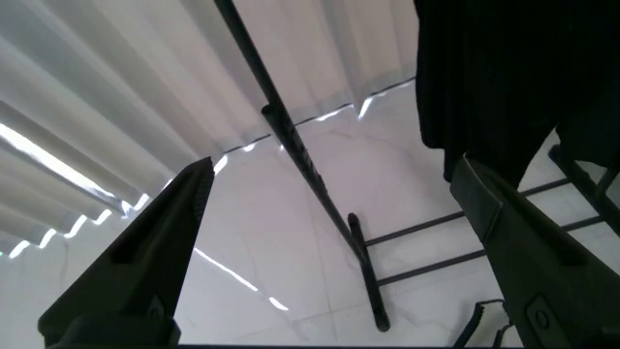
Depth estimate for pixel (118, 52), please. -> Looks like 1140 mm.
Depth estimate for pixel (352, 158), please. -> Looks like 1378 mm.
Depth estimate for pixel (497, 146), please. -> Looks like 544 mm.
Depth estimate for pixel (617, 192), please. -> Looks like 925 mm.
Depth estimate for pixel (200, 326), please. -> Looks like 1163 mm.
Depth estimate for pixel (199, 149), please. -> Looks like 1575 mm.
